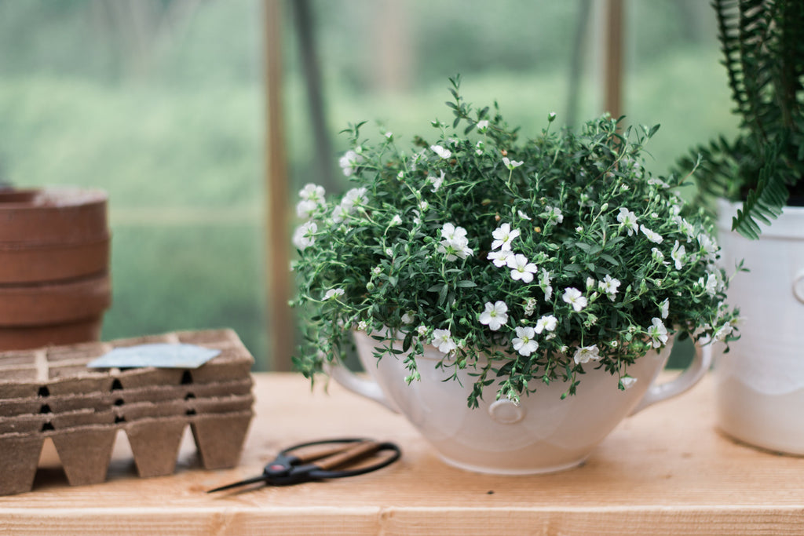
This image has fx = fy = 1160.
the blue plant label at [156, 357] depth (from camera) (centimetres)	89.9
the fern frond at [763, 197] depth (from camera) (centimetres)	88.0
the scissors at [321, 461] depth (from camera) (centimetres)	91.5
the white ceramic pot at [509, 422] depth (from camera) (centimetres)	85.0
